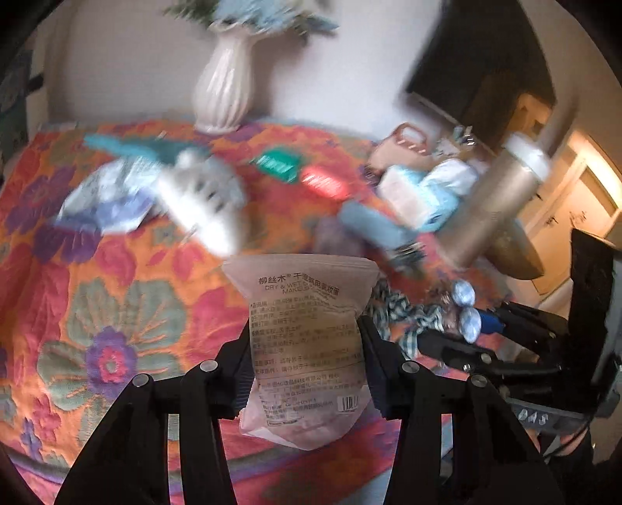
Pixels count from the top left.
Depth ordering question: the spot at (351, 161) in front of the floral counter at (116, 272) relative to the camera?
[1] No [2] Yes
1
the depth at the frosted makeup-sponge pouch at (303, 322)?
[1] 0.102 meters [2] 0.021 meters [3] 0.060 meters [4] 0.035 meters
1
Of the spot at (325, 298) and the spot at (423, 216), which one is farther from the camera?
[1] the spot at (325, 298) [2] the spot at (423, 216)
2
